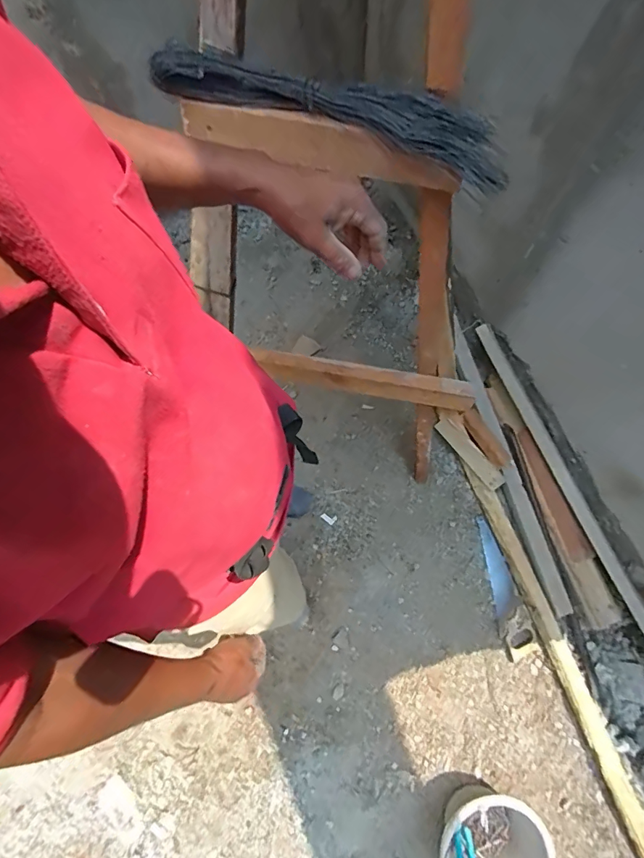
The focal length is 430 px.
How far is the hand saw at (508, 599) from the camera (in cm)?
130.4
